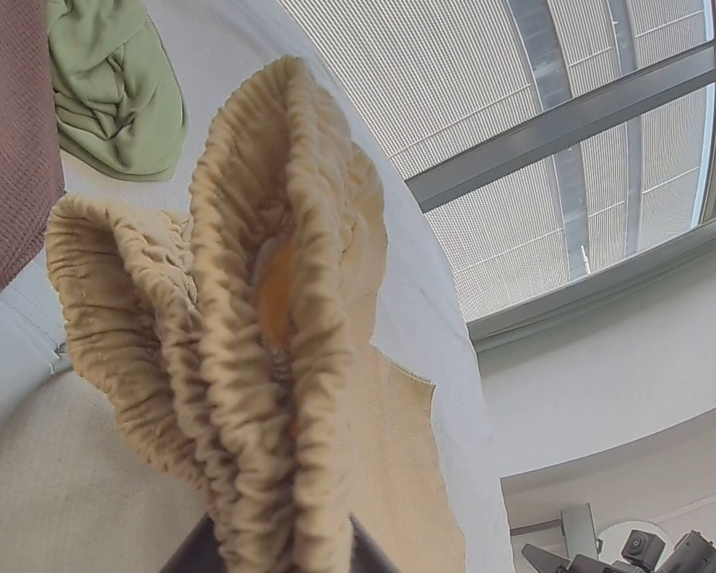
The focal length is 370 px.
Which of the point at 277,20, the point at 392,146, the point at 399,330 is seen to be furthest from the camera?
the point at 392,146

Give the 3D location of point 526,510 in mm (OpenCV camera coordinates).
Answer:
(1141, 1389, 2083)

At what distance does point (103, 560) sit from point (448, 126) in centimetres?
155.3

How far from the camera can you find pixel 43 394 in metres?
0.095

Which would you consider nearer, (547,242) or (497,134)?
(497,134)

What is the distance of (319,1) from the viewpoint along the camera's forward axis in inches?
39.11

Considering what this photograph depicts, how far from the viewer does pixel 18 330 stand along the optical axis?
0.272 feet

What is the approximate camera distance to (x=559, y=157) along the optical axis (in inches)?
57.75

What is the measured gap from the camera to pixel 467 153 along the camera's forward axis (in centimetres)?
149.7

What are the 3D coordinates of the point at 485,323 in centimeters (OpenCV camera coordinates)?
(72.8, 20.4, 208.4)

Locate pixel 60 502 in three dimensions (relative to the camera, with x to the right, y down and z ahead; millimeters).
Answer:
(-98, 75, 86)

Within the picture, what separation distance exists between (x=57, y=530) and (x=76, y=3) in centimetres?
23.2

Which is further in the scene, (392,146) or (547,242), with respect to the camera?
(547,242)

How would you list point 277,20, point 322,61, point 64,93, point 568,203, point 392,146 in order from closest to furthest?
point 64,93
point 277,20
point 322,61
point 392,146
point 568,203

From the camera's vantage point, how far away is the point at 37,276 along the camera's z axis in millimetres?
99

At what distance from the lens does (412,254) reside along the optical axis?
0.834 m

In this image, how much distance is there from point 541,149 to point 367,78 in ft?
2.340

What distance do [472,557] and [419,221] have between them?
0.977m

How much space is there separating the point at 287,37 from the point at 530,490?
8.660ft

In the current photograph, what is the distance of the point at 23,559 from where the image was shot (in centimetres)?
6.6

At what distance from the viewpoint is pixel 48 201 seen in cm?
10.7

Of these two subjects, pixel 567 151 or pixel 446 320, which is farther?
pixel 567 151

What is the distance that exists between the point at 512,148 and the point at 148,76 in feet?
4.953
